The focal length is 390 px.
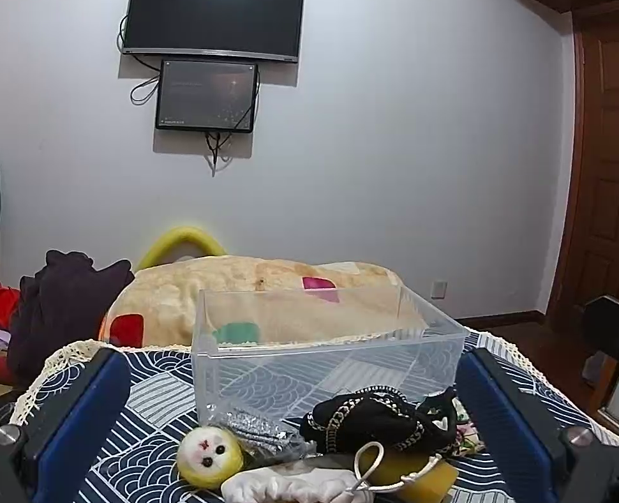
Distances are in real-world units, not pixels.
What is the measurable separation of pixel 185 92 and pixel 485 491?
1.546 metres

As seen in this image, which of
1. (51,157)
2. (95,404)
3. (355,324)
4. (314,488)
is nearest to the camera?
(95,404)

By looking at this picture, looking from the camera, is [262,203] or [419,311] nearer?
[419,311]

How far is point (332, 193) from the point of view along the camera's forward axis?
173.5cm

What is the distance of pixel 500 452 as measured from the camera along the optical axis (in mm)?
83

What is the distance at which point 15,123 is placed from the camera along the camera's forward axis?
1283 mm

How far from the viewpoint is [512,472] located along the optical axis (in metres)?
0.075

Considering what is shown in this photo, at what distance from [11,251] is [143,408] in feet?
5.320

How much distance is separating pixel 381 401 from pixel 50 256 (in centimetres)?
90.4

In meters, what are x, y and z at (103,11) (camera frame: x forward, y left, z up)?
(1.268, 0.870, 1.020)

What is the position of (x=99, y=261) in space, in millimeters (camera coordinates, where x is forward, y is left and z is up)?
(1543, 917, -48)

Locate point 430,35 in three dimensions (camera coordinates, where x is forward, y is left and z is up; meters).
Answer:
(1.656, -0.605, 1.054)

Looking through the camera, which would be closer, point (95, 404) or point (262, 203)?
point (95, 404)

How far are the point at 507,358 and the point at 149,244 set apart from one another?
4.899 feet

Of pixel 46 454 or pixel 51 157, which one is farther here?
pixel 51 157

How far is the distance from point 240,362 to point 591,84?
251.5cm

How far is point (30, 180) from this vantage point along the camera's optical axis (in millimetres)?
1368

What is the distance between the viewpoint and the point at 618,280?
163.6 cm

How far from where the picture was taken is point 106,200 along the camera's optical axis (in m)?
1.490

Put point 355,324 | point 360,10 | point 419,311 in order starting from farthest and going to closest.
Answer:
1. point 360,10
2. point 355,324
3. point 419,311

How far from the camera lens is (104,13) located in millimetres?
1275

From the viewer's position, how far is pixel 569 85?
6.237 feet

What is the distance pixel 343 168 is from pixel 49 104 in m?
1.337
